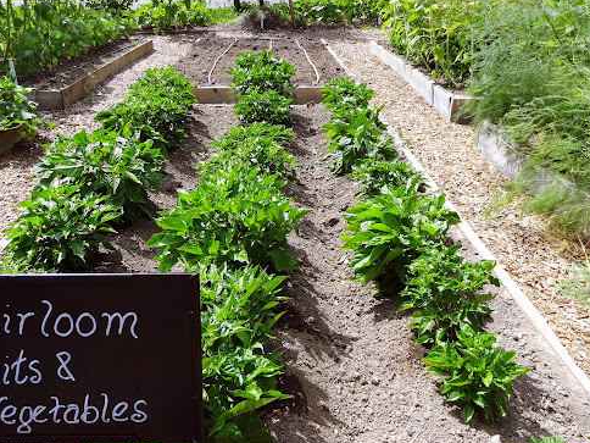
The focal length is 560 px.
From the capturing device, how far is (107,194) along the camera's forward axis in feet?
11.9

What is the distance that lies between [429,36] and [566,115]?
369 cm

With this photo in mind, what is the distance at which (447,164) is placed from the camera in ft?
16.7

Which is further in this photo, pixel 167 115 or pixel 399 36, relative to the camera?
pixel 399 36

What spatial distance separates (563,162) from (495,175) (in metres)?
1.18

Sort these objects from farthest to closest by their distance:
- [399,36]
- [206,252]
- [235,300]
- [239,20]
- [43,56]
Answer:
[239,20] → [399,36] → [43,56] → [206,252] → [235,300]

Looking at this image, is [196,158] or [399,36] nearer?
[196,158]

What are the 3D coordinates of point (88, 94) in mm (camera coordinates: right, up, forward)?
(-2703, 1657, 7154)

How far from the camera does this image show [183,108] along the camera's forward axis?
550 centimetres

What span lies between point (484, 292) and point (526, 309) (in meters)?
0.23

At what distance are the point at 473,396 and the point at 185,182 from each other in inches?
124

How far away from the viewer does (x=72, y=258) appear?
304 centimetres

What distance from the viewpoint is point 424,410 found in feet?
7.67

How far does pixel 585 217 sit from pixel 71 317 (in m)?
3.15

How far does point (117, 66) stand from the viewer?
864cm

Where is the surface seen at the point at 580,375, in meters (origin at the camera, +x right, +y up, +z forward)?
(1.27, -0.68, 2.54)

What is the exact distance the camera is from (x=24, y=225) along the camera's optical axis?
2891 millimetres

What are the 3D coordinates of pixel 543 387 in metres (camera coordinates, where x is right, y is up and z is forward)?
(1.07, -0.72, 2.46)

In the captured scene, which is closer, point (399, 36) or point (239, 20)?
point (399, 36)

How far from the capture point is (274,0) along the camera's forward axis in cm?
1979

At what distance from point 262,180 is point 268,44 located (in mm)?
7888

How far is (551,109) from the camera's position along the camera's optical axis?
3.89 meters

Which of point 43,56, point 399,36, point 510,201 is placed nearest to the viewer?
point 510,201
